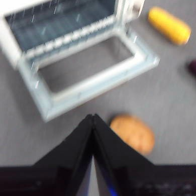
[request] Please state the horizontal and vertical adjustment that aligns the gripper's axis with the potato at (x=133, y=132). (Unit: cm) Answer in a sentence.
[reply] Depth aside, aligning with the potato at (x=133, y=132) needs a move of 8.1 cm to the right and 19.5 cm down.
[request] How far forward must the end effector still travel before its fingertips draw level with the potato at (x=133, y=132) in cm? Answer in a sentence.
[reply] Ignoring sideways offset, the potato at (x=133, y=132) is ahead of the fingertips along the approach axis by 28.1 cm.
